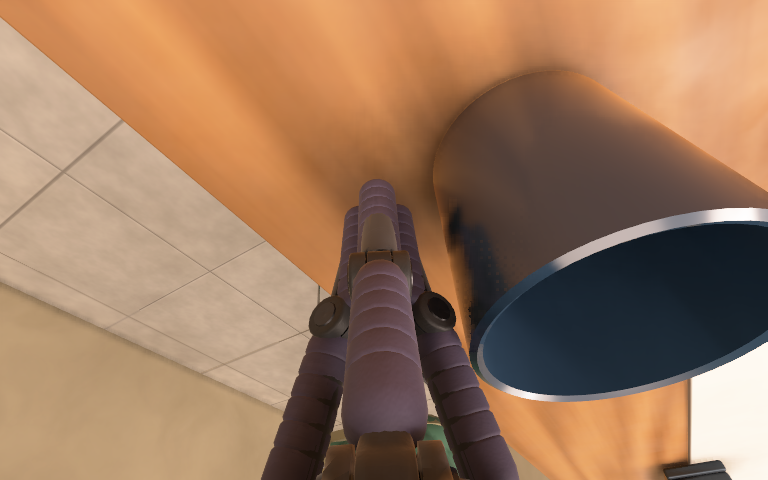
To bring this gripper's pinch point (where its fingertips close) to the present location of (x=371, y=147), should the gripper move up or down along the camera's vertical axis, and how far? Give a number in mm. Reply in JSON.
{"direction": "up", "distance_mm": 37}

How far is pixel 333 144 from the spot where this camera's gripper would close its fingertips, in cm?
5.0

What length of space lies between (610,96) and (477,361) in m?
0.10

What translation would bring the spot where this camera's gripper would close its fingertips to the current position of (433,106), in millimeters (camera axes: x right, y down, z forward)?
(23, -51, 15)

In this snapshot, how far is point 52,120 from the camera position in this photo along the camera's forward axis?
1045 millimetres

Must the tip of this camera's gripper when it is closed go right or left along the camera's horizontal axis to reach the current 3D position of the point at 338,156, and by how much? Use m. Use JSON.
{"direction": "left", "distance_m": 0.019}

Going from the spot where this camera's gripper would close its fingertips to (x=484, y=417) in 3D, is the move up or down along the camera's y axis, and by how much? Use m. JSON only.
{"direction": "down", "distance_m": 0.050}

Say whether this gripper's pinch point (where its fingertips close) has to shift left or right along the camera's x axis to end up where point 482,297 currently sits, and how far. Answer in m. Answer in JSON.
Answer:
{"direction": "right", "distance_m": 0.028}

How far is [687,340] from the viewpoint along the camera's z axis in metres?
0.12

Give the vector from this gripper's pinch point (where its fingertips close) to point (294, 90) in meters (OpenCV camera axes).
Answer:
(-0.034, -0.055, 0.009)

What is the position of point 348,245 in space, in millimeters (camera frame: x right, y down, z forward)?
(-13, 2, 122)

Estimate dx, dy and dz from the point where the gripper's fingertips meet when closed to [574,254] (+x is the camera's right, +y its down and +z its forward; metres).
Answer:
(0.043, 0.009, -0.058)

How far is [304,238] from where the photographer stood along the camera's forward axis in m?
0.20

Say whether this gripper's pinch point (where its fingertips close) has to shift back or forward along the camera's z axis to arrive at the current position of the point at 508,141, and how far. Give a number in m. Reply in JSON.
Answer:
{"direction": "back", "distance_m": 0.022}

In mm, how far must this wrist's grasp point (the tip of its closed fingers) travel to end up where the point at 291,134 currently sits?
61

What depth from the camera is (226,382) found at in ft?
7.33

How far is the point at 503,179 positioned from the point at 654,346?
88mm

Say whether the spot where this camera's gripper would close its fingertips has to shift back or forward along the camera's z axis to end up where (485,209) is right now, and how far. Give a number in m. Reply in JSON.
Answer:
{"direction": "back", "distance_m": 0.029}

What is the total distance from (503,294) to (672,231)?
0.304ft

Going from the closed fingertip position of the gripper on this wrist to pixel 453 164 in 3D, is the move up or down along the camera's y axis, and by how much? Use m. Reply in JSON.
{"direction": "up", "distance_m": 0.023}
